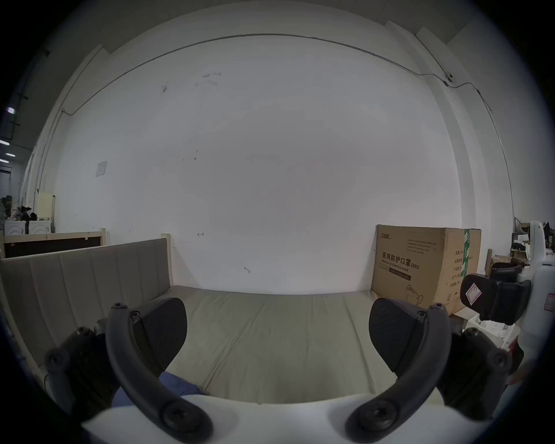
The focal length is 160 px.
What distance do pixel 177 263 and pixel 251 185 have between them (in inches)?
31.06

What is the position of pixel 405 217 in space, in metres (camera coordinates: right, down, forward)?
(1.025, -0.040, 1.070)

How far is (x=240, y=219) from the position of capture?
105.8 centimetres

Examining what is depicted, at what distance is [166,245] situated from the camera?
983 mm

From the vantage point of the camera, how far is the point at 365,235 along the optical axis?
3.527 ft

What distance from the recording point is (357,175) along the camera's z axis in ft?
3.493

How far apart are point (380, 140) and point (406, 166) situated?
0.320 metres

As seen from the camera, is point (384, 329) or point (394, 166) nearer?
point (384, 329)

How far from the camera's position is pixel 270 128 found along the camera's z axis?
3.445 feet

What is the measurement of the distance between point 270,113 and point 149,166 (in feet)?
3.511

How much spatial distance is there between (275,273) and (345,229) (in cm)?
56.8

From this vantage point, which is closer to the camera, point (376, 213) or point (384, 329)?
point (384, 329)

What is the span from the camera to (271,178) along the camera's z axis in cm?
105.8

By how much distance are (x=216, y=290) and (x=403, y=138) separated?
1.965 m

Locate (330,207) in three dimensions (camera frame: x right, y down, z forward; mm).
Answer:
(356, -100, 1068)

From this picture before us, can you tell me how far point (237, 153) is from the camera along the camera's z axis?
1.051 m

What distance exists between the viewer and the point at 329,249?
107.0cm

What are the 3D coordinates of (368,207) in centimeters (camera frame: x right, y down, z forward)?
(65.6, -10.7, 107.1)

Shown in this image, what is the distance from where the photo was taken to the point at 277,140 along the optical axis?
1053 mm

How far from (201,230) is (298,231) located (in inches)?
26.00

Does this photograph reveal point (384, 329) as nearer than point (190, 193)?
Yes
